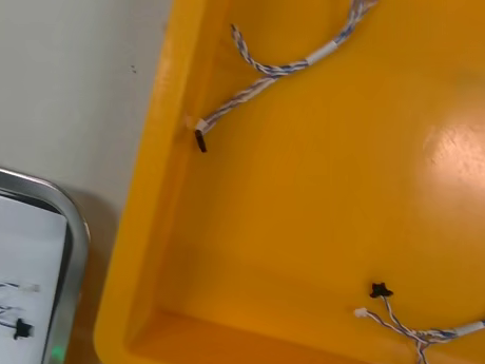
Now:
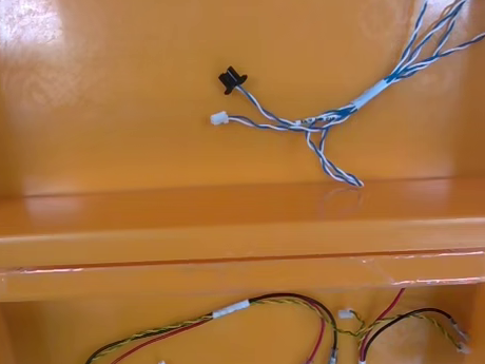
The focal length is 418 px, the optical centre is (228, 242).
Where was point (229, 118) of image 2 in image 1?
[367, 313]
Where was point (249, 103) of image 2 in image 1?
[384, 307]
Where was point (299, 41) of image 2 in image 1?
[434, 279]
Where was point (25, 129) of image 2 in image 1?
[212, 271]
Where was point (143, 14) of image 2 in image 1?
[335, 226]
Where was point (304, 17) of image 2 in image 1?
[442, 265]
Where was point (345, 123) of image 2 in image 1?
[444, 341]
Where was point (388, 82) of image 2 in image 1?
out of view
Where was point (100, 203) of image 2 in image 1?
[254, 347]
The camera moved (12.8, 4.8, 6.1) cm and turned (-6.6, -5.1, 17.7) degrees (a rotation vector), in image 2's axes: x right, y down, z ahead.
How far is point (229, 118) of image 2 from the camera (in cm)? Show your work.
In image 1: (367, 313)
Lens distortion: small
Corrected for the turn = (367, 313) rotated by (6.6, 5.1, -17.7) degrees = (416, 214)
Shift in x = 416 - 229 = 187 px
Pixels from centre = 416 - 228 = 188 px
Depth = (focal length * move right - pixels from centre * move ahead) / shift = (418 * 12.8 - 188 * 6.1) / 187 = (5350.4 - 1146.8) / 187 = 4203.6 / 187 = 22.5 cm
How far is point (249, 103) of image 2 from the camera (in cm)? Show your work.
In image 1: (384, 307)
Lens distortion: small
Corrected for the turn = (384, 307) rotated by (6.6, 5.1, -17.7) degrees = (432, 203)
Shift in x = 432 - 249 = 183 px
Pixels from centre = 432 - 228 = 204 px
Depth = (focal length * move right - pixels from centre * move ahead) / shift = (418 * 12.8 - 204 * 6.1) / 183 = (5350.4 - 1244.4) / 183 = 4106 / 183 = 22.4 cm
